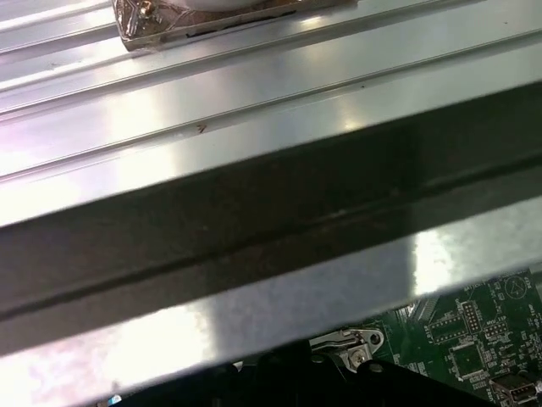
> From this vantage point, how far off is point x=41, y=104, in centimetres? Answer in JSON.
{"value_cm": 21.4}
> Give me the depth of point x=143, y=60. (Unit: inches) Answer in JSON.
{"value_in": 8.7}
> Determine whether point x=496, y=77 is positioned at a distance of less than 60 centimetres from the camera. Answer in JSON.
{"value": true}
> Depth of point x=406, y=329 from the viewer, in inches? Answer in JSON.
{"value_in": 7.2}
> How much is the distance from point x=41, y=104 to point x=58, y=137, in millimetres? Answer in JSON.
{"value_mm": 25}
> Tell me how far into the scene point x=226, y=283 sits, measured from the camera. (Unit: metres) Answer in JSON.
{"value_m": 0.040}
